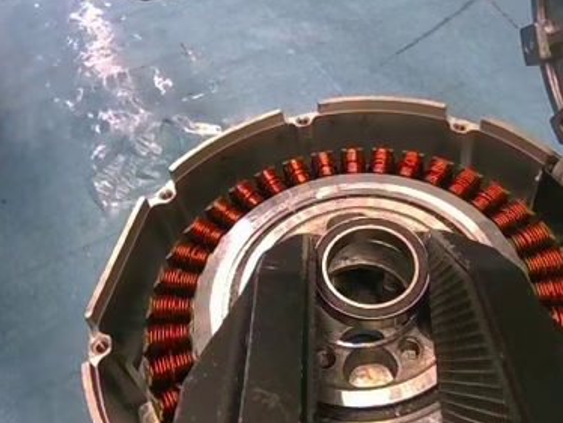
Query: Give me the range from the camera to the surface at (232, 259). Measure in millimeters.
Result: 116 mm.
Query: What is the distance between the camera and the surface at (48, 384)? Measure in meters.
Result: 0.134 m.
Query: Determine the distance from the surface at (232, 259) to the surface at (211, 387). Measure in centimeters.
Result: 4.9 cm.
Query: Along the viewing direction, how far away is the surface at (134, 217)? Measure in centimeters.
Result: 11.5 cm.
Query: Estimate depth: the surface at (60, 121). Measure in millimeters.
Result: 194 mm.
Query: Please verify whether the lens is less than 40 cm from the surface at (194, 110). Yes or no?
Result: Yes.
